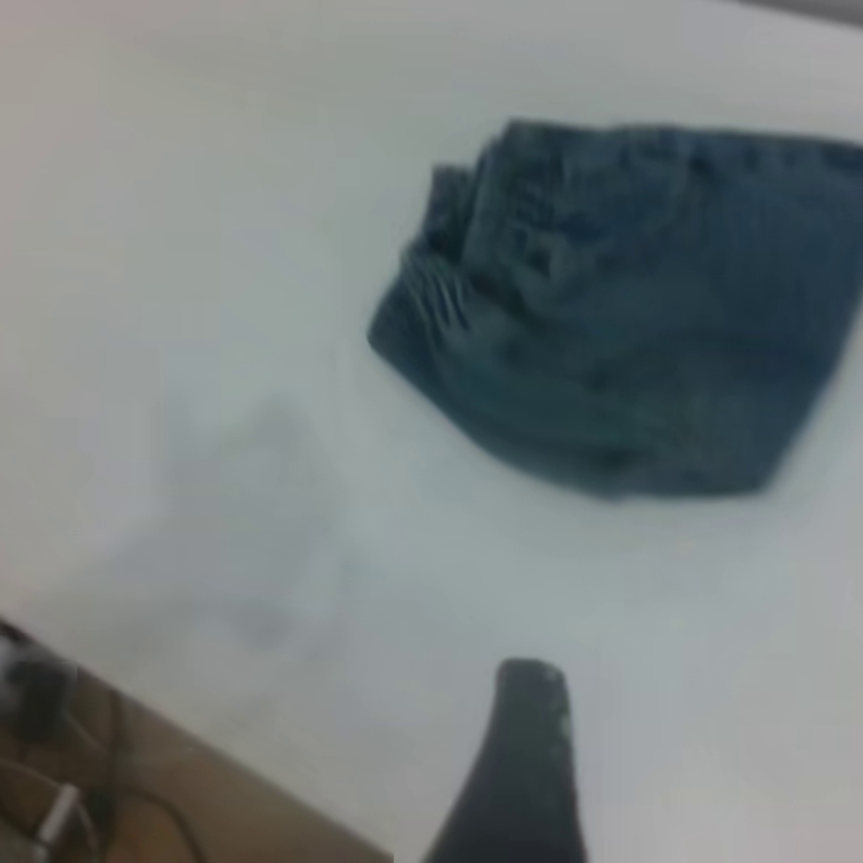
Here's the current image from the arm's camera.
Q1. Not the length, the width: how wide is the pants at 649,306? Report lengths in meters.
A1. 0.260 meters

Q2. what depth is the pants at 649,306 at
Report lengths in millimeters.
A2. 593 millimeters

